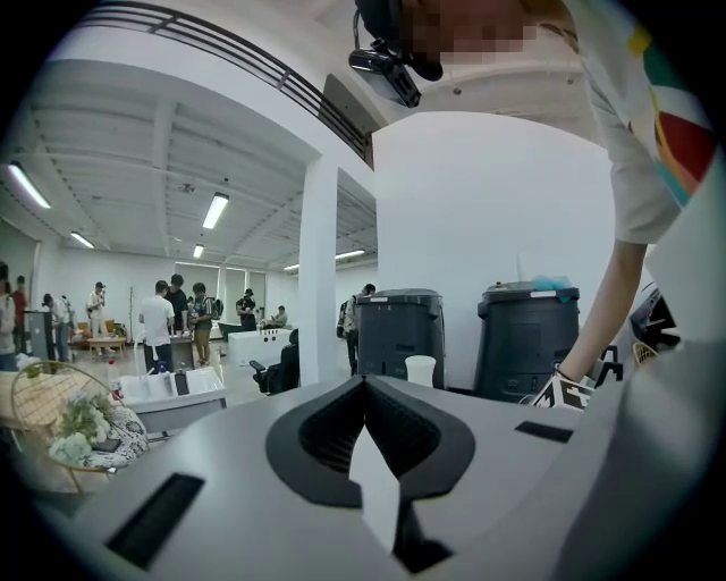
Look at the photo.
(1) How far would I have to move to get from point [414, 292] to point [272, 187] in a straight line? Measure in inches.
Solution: It comes to 98.0in.
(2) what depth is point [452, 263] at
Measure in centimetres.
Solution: Roughly 166.9cm.
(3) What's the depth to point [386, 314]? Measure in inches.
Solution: Maybe 44.6in.
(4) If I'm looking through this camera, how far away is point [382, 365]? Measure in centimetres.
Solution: 111.8cm or so.
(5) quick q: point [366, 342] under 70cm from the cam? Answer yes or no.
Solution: no
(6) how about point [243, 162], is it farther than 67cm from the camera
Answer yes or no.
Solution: yes
